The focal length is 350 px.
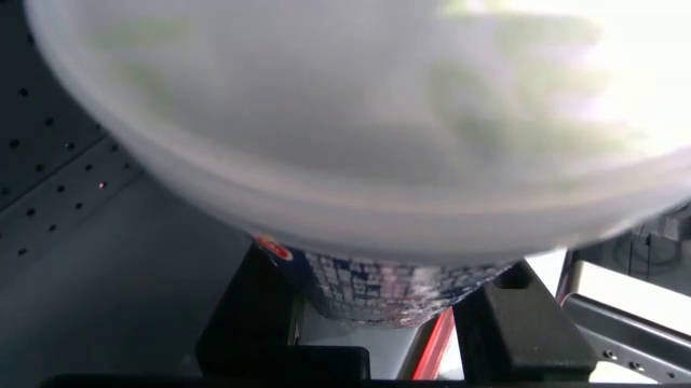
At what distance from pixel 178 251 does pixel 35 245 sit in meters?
0.10

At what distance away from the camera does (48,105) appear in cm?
22.3

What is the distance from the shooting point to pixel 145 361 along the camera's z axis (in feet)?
0.75

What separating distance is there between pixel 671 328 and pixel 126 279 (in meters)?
0.47

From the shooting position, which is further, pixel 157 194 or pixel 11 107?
pixel 157 194

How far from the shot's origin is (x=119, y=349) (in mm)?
231

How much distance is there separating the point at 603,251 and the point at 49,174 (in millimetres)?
508

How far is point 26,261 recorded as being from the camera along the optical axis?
0.810ft

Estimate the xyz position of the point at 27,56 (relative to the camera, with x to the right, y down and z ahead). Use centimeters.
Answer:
(-18.7, -8.3, 20.5)

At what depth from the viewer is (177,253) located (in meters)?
0.27

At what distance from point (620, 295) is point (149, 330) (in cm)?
42.1

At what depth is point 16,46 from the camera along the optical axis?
7.84 inches

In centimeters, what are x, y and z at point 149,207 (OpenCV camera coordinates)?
(-16.2, 0.8, 28.8)

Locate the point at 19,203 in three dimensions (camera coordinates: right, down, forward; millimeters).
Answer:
(-218, 4, 232)

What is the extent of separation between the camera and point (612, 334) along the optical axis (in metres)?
0.33

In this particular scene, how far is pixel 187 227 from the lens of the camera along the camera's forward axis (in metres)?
0.28

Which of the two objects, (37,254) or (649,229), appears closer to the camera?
(37,254)

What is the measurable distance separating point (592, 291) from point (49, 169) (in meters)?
0.48

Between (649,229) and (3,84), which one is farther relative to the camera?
(649,229)

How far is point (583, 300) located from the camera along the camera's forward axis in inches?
13.62

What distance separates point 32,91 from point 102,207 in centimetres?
10.1
